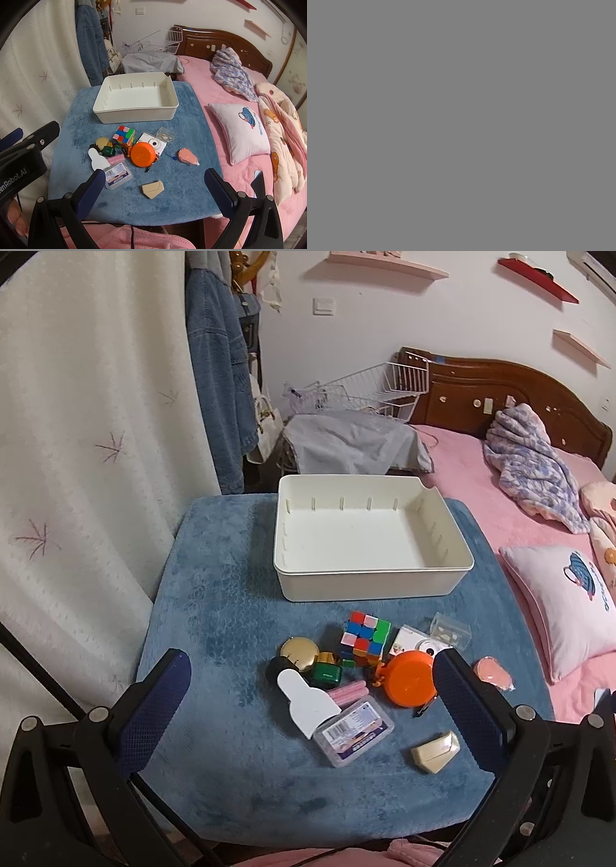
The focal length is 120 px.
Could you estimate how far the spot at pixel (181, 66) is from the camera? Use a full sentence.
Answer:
The image puts the spot at pixel (181, 66) at a depth of 89.5 cm.
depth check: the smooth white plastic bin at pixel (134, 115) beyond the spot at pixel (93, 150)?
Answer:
yes
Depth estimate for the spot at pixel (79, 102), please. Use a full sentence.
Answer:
The spot at pixel (79, 102) appears at a camera distance of 52.1 cm.
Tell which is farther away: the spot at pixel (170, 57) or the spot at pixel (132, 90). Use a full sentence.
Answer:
Of the spot at pixel (170, 57) and the spot at pixel (132, 90), the more distant from the viewpoint is the spot at pixel (170, 57).
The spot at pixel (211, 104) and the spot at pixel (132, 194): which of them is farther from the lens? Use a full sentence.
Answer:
Seen from the camera, of the spot at pixel (211, 104) and the spot at pixel (132, 194) the further one is the spot at pixel (211, 104).
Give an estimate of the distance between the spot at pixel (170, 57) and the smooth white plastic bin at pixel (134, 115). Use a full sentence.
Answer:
Measured point to point, the spot at pixel (170, 57) and the smooth white plastic bin at pixel (134, 115) are 80.0 cm apart.
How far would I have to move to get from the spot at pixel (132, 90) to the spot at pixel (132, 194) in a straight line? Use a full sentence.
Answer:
The direct distance between the spot at pixel (132, 90) and the spot at pixel (132, 194) works out to 47.5 cm.
